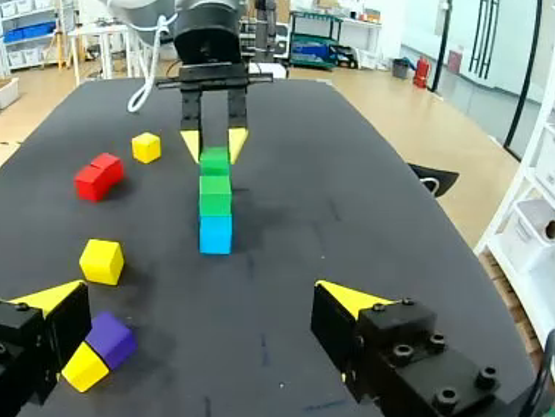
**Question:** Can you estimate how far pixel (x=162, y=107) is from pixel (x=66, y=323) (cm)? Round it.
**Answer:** Approximately 56 cm

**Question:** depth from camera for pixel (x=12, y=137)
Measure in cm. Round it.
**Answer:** Approximately 175 cm

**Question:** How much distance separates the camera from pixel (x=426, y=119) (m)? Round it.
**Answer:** Approximately 2.99 m

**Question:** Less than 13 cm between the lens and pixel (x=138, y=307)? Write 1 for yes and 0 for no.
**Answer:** 0

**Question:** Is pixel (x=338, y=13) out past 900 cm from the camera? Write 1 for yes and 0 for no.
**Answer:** 0

